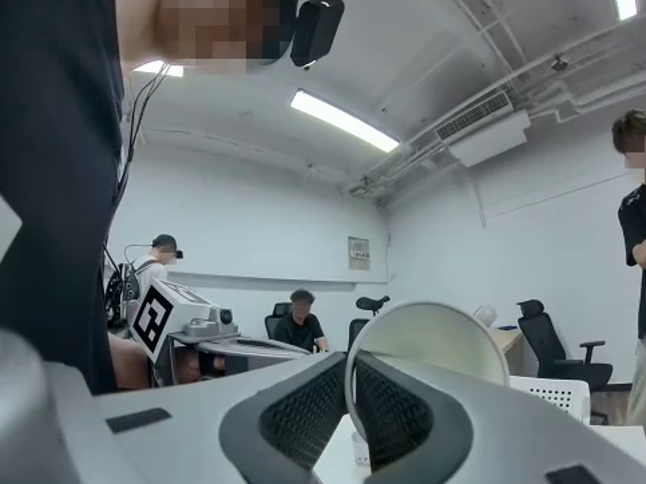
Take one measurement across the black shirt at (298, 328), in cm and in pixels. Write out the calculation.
Physical size ~ 46.2 cm
Opposite edges: (279, 322), (322, 336)
Apparent size = sqrt((322 - 279)**2 + (336 - 322)**2) = 45 px
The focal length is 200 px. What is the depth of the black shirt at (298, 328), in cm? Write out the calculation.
Distance = focal length * physical size / apparent size = 200 * 46.2 / 45 = 205.3 cm
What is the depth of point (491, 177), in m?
2.316
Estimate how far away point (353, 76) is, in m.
1.790
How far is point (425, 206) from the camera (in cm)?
318.7
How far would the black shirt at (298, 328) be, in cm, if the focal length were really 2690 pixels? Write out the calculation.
Distance = focal length * physical size / apparent size = 2690 * 46.2 / 45 = 2761.7 cm
